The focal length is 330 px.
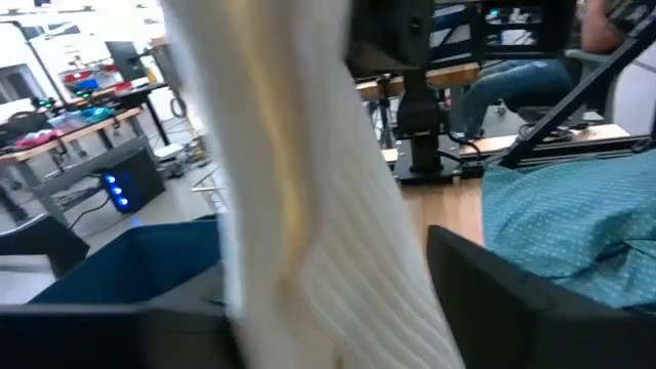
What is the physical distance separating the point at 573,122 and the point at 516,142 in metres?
0.177

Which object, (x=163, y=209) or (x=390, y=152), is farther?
(x=163, y=209)

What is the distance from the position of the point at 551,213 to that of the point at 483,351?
41.7 cm

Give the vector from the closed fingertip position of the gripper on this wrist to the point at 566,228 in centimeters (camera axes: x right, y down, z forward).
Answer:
(26.8, 2.9, 27.7)

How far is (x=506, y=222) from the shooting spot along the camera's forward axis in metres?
0.445

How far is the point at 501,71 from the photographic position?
1.939m

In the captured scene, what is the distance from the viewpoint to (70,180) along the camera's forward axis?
296.7 cm

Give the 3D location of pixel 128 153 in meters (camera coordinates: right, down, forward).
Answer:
(-1.985, -0.334, 3.243)

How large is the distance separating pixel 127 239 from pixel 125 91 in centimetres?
392.5

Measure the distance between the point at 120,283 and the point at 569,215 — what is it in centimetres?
57.7

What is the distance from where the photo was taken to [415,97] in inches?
22.86

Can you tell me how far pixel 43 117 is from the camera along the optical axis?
3.053 metres

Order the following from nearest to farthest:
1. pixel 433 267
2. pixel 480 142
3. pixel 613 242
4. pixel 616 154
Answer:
1. pixel 433 267
2. pixel 613 242
3. pixel 616 154
4. pixel 480 142

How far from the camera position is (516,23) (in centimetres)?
15.4

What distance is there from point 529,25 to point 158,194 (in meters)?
3.789

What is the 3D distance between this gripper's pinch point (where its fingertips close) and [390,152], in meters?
0.729

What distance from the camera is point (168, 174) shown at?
3.888 metres

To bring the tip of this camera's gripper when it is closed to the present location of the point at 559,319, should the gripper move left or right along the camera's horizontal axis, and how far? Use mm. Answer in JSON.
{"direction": "right", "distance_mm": 27}

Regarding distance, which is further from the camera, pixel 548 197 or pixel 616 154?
pixel 616 154

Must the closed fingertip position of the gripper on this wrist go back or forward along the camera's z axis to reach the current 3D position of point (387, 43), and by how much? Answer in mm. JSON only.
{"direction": "forward", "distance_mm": 30}

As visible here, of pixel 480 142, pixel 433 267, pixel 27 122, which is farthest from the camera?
pixel 27 122

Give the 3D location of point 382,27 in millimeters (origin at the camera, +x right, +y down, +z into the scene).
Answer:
(22, -66, 137)

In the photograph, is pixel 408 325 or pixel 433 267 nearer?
pixel 408 325

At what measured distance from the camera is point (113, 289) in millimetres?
427

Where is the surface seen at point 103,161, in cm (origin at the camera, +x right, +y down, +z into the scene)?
(-215.2, -24.4, 311.4)

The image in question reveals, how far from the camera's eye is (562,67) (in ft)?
5.874
